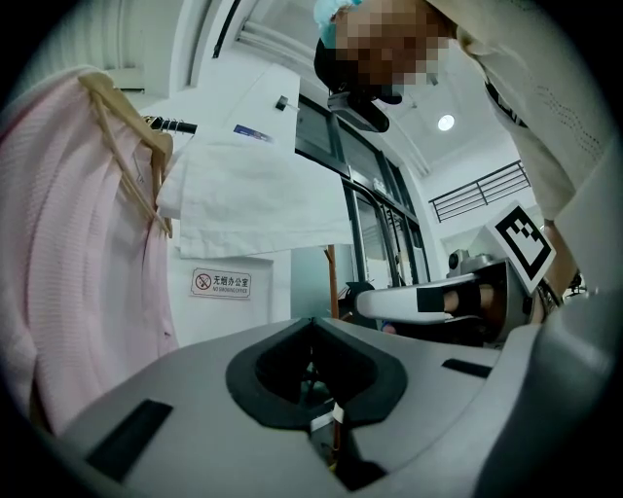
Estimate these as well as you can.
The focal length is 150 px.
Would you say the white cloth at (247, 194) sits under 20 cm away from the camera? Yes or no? No
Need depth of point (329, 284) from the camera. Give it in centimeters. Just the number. 131.1
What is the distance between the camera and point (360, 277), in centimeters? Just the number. 147.3
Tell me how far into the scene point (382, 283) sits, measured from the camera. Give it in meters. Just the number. 1.724
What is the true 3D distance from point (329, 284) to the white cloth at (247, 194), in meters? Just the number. 1.177
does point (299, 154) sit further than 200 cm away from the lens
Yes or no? No
